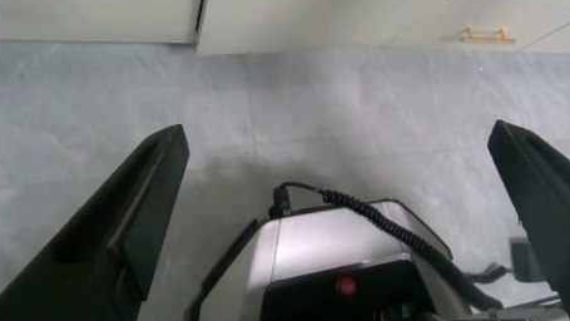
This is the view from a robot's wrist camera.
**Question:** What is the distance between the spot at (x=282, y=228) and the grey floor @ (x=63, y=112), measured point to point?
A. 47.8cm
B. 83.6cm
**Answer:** A

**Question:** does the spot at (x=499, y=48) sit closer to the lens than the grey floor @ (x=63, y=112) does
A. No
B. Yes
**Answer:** A

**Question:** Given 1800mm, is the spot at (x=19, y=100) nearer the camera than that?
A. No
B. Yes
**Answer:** B

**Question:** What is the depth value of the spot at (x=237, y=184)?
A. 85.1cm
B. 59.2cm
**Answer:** A

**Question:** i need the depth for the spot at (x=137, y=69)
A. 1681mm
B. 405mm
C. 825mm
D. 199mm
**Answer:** C

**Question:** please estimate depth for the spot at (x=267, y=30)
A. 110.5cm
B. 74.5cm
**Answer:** B

